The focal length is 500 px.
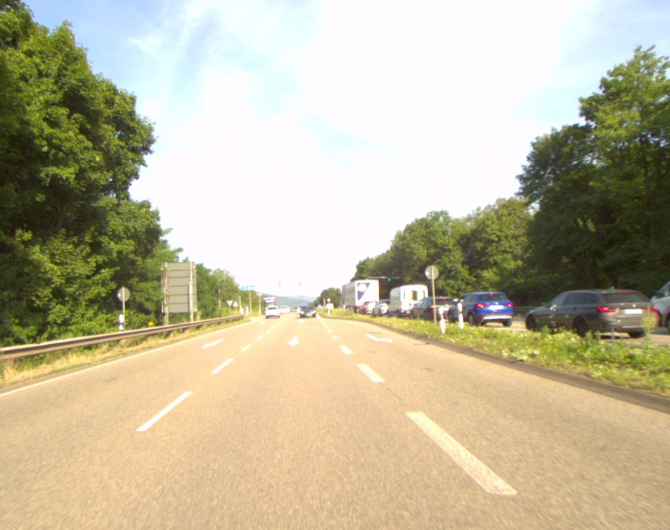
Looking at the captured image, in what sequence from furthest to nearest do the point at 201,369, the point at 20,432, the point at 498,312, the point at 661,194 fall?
the point at 661,194 → the point at 498,312 → the point at 201,369 → the point at 20,432

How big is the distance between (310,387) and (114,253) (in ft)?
51.0

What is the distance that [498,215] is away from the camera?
7135 centimetres

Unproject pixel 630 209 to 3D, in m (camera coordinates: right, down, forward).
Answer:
(18.82, -3.37, 34.55)

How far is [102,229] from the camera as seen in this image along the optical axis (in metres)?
22.4

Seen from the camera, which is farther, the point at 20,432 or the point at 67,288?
the point at 67,288

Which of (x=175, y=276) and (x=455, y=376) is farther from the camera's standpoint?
(x=175, y=276)

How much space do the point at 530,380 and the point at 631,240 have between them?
88.4 ft

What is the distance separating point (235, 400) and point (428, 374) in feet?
15.3

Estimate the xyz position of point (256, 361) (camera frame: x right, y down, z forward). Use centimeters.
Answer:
(-243, 296, 1499)

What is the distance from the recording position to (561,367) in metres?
10.7

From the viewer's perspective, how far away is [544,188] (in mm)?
39035

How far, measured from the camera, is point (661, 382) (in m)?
8.27

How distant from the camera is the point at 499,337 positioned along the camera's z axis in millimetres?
15795

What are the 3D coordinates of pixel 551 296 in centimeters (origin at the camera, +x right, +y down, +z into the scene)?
(1892, 298, 4617)

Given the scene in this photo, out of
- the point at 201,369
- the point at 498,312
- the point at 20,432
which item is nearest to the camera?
the point at 20,432

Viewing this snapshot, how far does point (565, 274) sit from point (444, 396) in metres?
41.3

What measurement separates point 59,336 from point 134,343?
329 centimetres

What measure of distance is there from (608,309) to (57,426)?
13.5m

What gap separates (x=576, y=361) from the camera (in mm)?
10924

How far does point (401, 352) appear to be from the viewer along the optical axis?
53.3ft

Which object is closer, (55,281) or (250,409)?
(250,409)

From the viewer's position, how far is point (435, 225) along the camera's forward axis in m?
80.0
